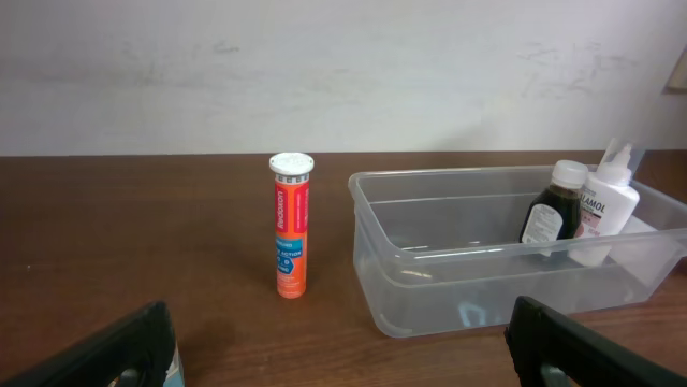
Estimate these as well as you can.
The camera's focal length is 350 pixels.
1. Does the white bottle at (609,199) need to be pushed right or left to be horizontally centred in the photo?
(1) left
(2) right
1
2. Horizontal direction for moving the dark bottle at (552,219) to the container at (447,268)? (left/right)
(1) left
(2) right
1
